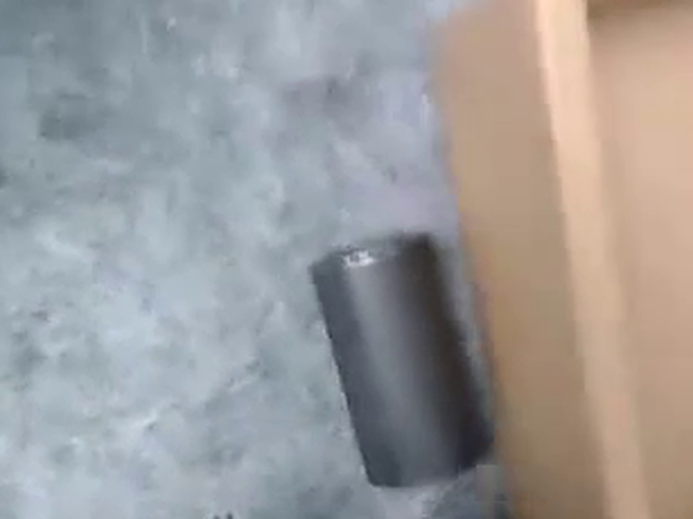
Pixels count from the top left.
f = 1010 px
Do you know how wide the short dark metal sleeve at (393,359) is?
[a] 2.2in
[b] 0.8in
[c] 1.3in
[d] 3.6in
b
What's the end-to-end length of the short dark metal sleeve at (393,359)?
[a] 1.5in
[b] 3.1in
a
